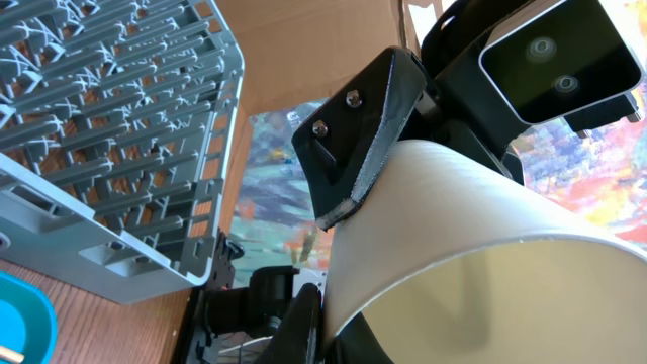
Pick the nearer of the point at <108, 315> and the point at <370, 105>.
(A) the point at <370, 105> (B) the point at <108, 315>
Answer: (A)
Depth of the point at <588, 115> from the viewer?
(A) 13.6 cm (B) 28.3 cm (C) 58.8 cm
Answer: (A)
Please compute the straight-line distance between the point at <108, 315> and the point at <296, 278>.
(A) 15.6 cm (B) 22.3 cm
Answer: (B)
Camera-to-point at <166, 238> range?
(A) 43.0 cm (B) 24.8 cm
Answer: (A)
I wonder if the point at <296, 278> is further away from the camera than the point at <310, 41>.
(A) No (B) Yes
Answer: (A)
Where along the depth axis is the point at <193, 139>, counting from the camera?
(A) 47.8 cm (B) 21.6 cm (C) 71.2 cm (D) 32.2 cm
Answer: (A)
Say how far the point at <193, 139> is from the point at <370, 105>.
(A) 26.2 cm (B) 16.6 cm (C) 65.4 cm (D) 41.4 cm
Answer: (D)
